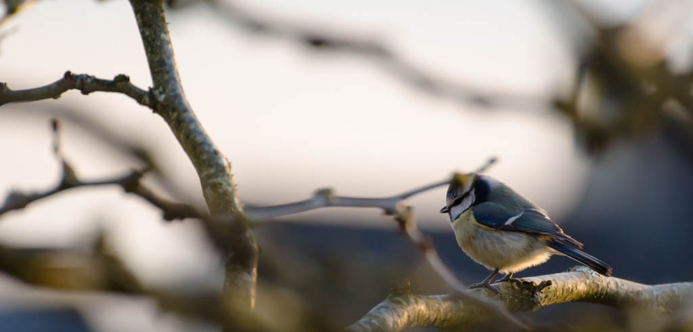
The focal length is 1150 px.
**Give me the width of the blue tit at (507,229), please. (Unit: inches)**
roughly 2.3 in

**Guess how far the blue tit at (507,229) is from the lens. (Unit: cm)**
Roughly 66.7 cm from the viewpoint.

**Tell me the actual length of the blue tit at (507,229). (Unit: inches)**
I'd put the blue tit at (507,229) at 4.1 in.

